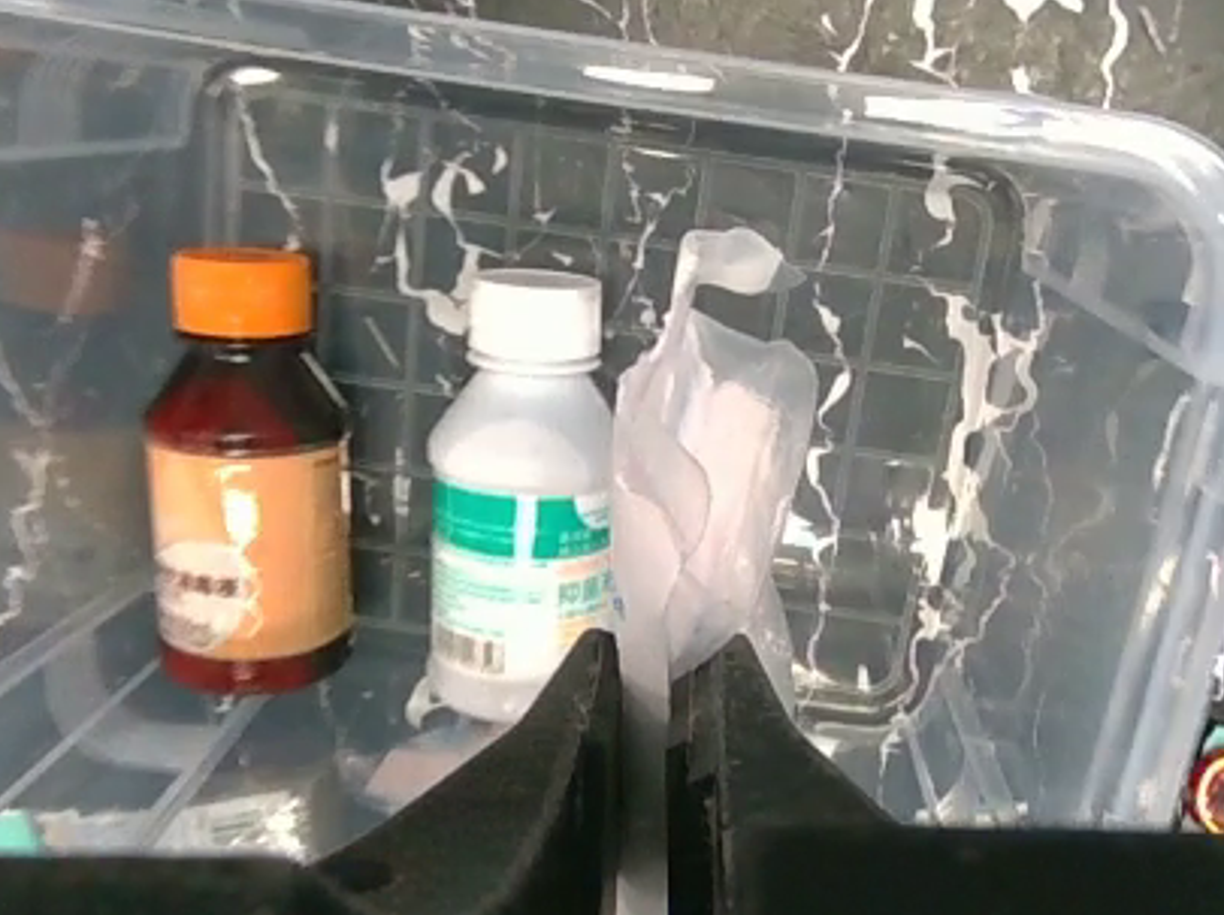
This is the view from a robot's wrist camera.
How wide is the brown bottle at (x=249, y=418), so I know how far to open the claw? I need it in mm. No need to be exact.
41
the depth at the brown bottle at (x=249, y=418)? I need it in mm. No need to be exact.
256
Measure the brown bottle at (x=249, y=418) for me, longest side. I need it in mm. No need to be exact.
99
Give me the range from the camera to the white bottle at (x=524, y=445). I need it in mm. No need to be exact.
255
